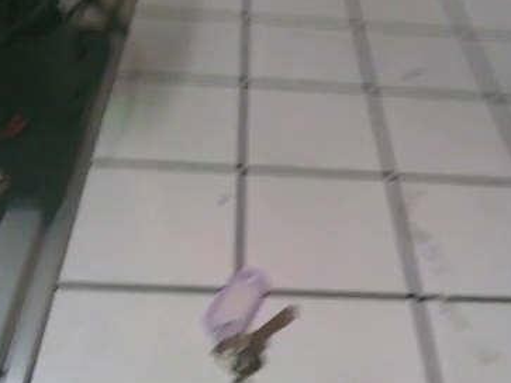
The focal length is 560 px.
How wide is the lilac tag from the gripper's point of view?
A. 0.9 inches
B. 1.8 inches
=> A
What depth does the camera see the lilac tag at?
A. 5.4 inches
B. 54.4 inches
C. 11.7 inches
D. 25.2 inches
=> C
